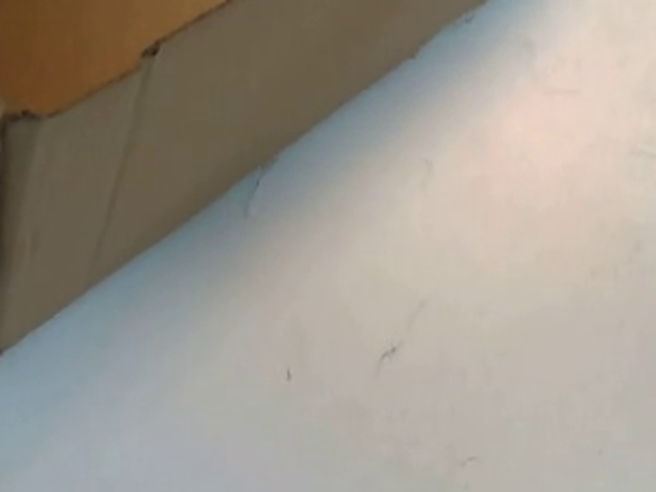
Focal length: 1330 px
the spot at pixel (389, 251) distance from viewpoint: 16.8 inches.
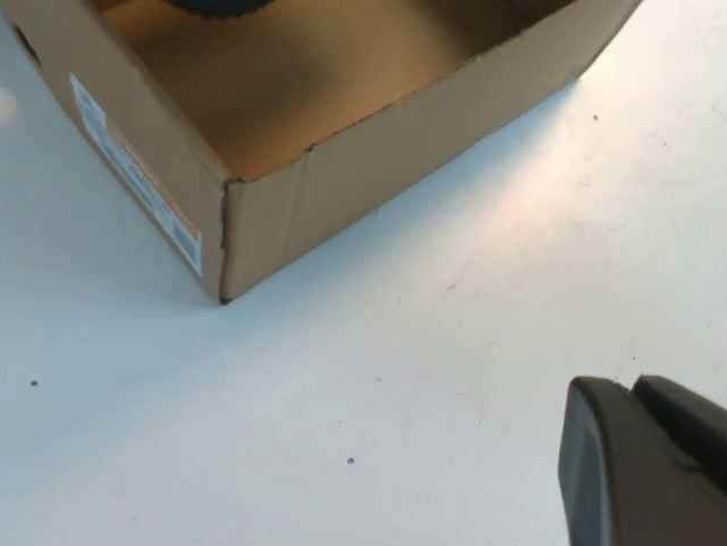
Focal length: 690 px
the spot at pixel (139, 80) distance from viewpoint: 10.5 inches.
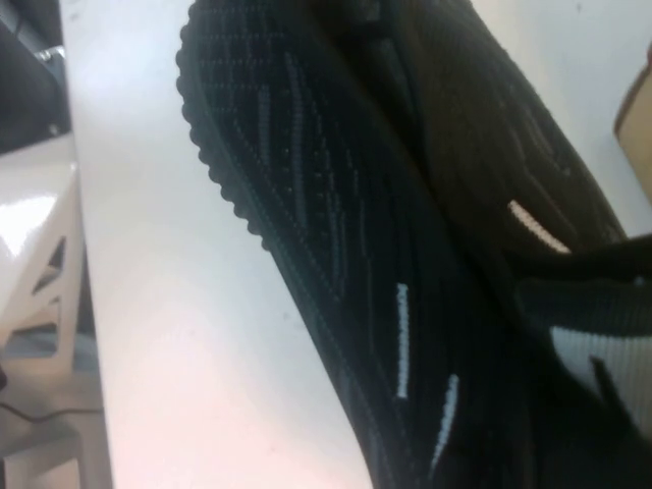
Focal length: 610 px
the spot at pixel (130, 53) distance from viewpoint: 17.6 inches.
